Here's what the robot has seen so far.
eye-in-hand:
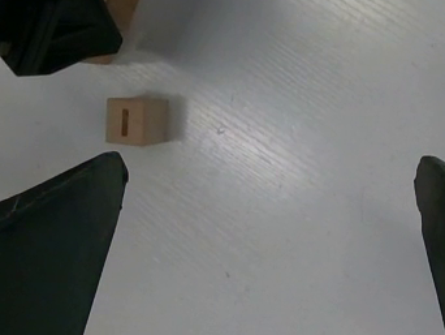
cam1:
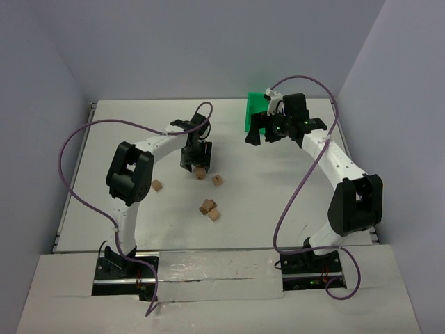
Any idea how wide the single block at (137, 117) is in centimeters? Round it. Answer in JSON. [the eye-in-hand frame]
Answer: {"estimate_cm": 4}
